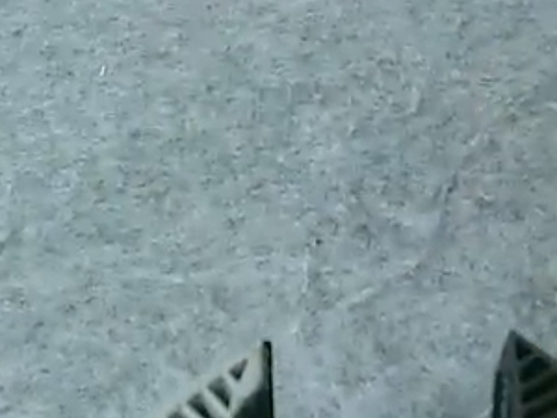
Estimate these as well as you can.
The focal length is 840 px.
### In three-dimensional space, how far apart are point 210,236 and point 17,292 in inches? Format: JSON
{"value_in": 2.5}

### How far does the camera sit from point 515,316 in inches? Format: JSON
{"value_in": 9.8}

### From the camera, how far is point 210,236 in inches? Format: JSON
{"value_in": 11.3}

